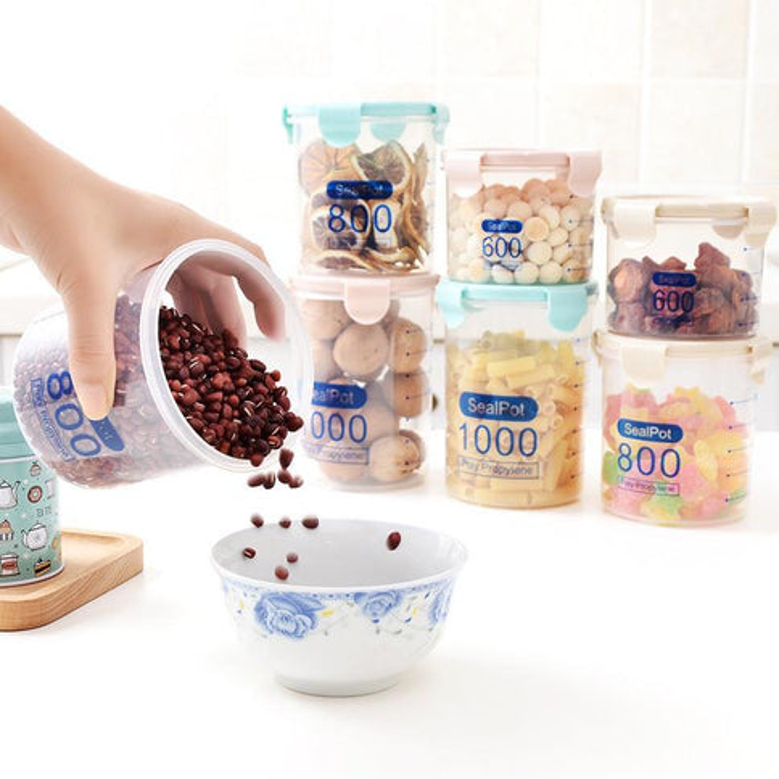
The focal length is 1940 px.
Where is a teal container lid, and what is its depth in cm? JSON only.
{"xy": [354, 113], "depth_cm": 124.6}
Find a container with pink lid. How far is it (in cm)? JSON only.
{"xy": [369, 375], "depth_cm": 126.1}
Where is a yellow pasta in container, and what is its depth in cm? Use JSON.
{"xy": [515, 391], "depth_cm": 120.3}
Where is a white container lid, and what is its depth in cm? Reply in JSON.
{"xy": [663, 353], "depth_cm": 116.1}
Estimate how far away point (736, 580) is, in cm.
106.4
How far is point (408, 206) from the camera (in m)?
1.250
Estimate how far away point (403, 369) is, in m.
1.270
